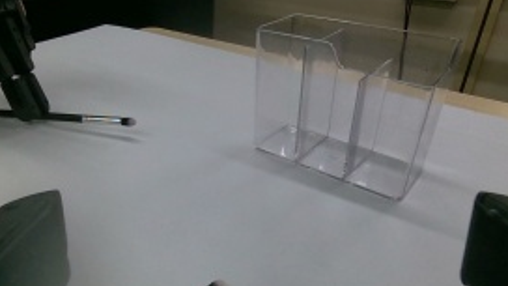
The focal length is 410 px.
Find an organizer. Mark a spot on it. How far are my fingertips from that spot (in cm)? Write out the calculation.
Where the fingertips would meet: pixel (259, 200), depth ≈ 11.2 cm
Organizer: pixel (352, 77), depth ≈ 26.3 cm
Forward = object depth - fingertip depth = 26.3 - 11.2 = 15.1 cm
Right of the fingertips ≈ 7.2 cm
Down from the fingertips ≈ -7.1 cm
Total distance = √(forward² + right² + down²) = √(15.1² + 7.2² + (-7.1)²) = 18.2 cm
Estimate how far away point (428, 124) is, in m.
0.261
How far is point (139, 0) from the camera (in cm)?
121.8
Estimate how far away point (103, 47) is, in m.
0.599
